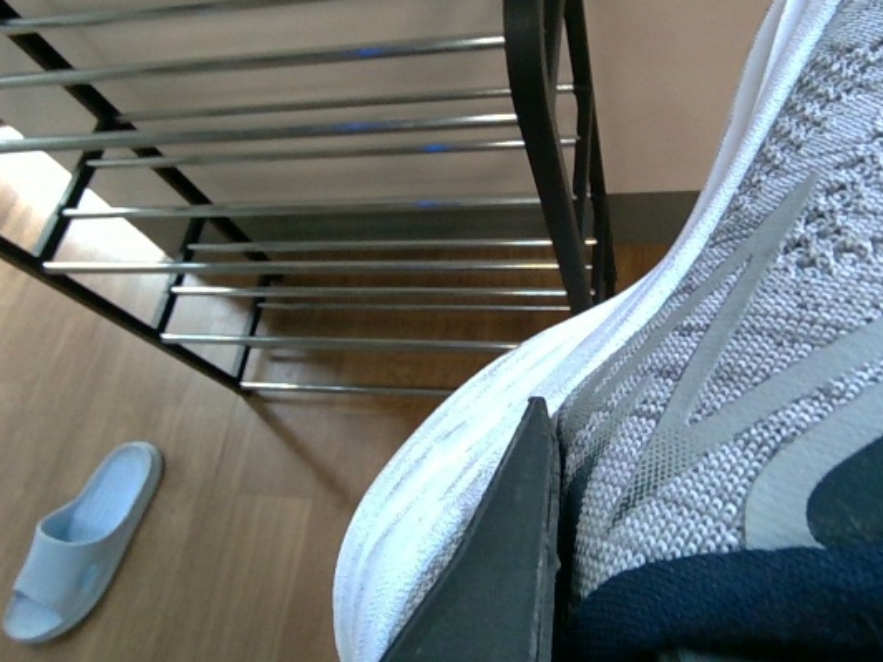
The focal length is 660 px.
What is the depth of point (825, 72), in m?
0.104
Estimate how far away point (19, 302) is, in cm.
104.9
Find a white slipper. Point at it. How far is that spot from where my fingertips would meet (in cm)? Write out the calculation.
Where the fingertips would meet: at (567, 420), depth ≈ 10.0 cm
White slipper: at (80, 541), depth ≈ 80.7 cm
Ahead = object depth - fingertip depth = 80.7 - 10.0 = 70.7 cm
Right of the fingertips ≈ -54.4 cm
Down from the fingertips ≈ 31.1 cm
Straight-line distance = √(ahead² + right² + down²) = √(70.7² + (-54.4)² + 31.1²) = 94.5 cm
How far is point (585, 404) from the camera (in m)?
0.090
